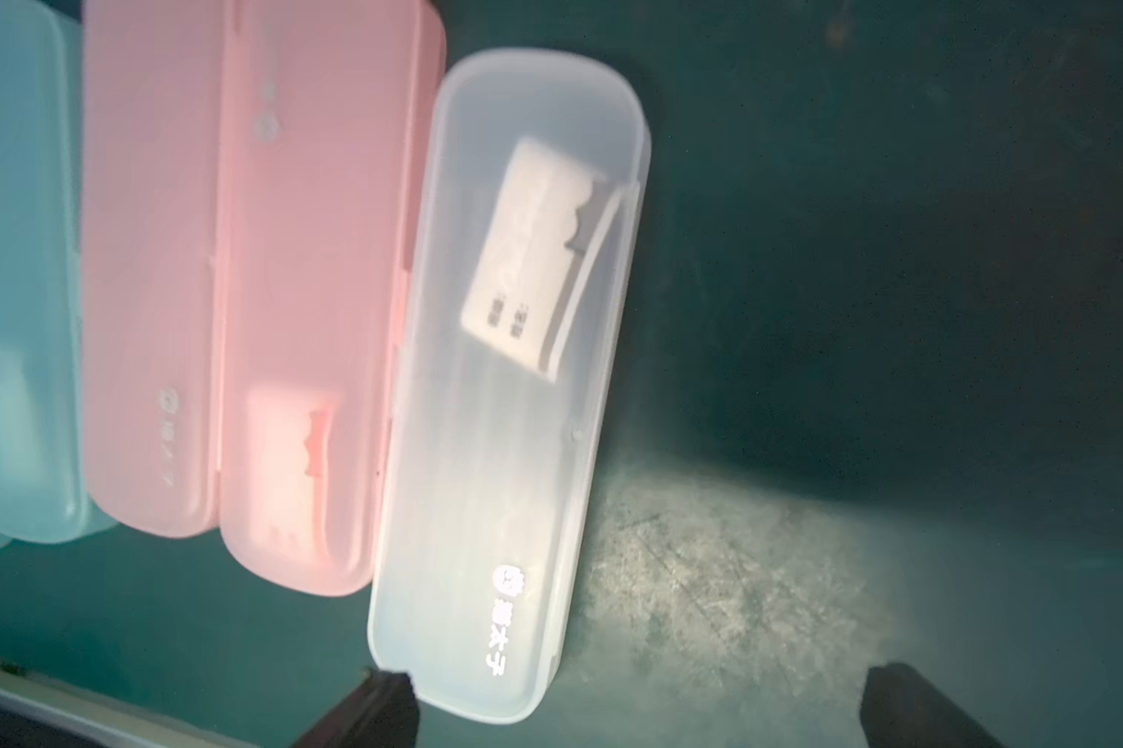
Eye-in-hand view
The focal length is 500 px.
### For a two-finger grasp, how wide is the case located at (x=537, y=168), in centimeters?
7.9 cm

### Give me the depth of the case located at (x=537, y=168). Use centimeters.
17.4 cm

